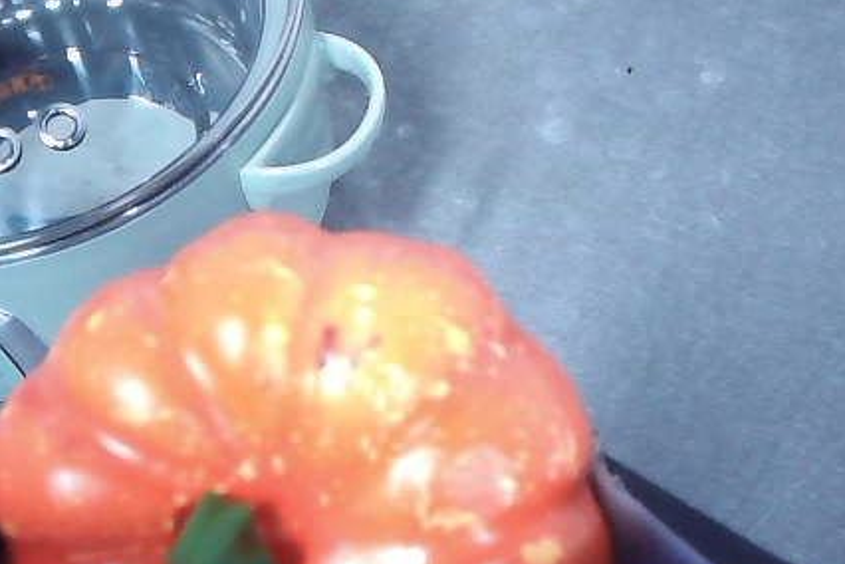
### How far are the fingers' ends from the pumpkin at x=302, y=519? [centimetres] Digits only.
3.3

